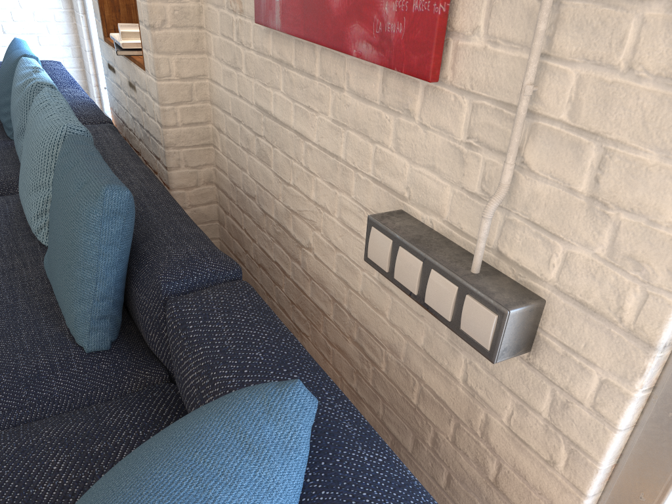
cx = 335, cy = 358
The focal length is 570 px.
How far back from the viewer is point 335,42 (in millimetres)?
1160

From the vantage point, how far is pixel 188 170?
6.87 ft

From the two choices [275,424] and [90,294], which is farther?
[90,294]

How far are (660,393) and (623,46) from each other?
45 centimetres

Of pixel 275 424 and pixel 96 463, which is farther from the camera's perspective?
pixel 96 463

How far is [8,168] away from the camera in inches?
96.8

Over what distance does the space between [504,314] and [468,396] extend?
298 mm

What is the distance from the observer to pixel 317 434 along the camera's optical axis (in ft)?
3.07

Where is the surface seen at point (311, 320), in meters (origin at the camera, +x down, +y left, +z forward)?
(-0.11, 0.07, 1.70)

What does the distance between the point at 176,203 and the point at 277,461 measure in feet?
3.78

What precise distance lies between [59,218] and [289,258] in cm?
63

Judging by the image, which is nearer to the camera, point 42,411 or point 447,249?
point 447,249

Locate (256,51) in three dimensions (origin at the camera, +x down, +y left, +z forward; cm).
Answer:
(-84, 22, 157)

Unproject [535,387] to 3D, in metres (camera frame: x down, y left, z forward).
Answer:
(0.05, -0.33, 0.96)

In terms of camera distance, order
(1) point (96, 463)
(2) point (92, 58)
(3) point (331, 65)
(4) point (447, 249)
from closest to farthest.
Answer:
(4) point (447, 249) → (1) point (96, 463) → (3) point (331, 65) → (2) point (92, 58)

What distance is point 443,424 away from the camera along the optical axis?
48.4 inches

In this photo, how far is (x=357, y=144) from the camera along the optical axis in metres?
1.25

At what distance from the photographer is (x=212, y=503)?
755 mm

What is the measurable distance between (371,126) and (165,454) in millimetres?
782

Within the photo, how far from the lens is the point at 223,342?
115cm

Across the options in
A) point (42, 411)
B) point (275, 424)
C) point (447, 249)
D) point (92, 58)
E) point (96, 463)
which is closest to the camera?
point (275, 424)

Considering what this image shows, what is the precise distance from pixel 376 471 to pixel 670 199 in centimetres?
53

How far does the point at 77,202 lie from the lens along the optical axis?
4.37 ft
